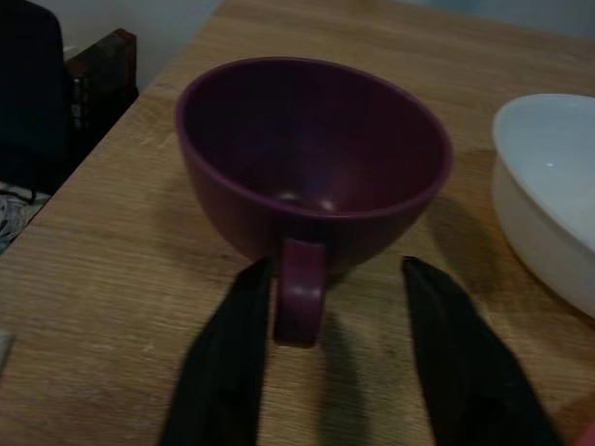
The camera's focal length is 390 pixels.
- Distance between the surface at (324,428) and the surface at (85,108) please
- About 95.2 centimeters.
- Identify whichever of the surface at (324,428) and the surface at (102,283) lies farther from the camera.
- The surface at (102,283).
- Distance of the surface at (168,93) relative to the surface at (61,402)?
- About 19.7 centimeters.
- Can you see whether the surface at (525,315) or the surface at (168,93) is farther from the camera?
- The surface at (168,93).
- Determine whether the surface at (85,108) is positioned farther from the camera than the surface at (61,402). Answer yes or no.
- Yes.
